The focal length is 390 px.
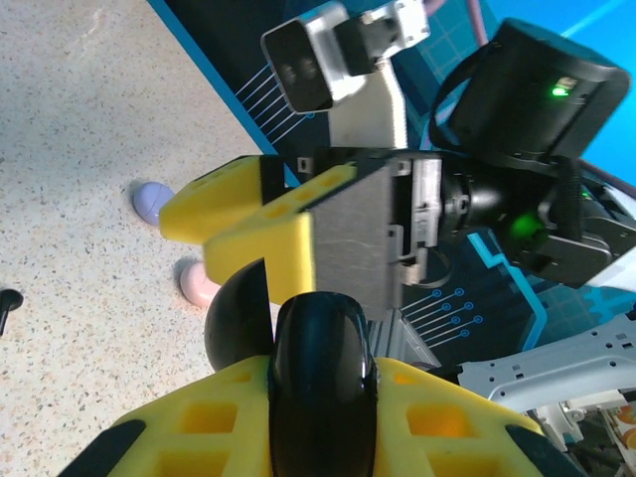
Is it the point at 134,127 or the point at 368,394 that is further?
the point at 134,127

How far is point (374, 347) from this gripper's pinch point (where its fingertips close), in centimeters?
58.9

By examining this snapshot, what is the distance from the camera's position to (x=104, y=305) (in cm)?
32.2

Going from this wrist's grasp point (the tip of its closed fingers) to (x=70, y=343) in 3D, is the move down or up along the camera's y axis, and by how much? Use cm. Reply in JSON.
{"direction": "down", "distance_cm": 4.5}

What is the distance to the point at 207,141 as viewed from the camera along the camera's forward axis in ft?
1.834

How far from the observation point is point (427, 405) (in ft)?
0.232

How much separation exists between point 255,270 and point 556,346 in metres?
0.438

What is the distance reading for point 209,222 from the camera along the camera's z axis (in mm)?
201

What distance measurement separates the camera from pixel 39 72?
0.384m

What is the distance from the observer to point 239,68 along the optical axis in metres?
0.695

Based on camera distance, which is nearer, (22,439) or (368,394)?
(368,394)

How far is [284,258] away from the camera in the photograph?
125mm

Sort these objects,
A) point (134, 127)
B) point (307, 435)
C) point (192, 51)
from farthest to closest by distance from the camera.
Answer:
point (192, 51), point (134, 127), point (307, 435)

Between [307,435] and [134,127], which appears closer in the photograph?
[307,435]

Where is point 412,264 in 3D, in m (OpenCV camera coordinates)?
(0.042, 0.012, 0.172)

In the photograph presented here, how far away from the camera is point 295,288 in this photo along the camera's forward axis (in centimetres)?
12.7

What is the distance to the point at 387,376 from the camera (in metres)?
0.080

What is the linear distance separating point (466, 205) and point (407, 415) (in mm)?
171

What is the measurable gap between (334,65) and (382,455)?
0.505 ft

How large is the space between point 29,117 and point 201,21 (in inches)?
17.01

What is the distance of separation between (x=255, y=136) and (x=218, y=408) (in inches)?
26.14

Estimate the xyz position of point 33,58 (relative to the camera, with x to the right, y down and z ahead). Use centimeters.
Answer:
(-28.7, -18.2, 38.7)

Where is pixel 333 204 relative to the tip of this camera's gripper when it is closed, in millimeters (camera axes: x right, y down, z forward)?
(4, -45, 34)

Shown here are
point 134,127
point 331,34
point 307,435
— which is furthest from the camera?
point 134,127

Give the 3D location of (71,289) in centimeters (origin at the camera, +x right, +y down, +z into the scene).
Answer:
(-19.7, 4.1, 30.6)

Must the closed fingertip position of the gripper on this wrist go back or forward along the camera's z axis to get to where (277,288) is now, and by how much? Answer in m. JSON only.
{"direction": "forward", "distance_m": 0.035}

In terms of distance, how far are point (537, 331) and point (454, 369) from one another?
14.95 inches
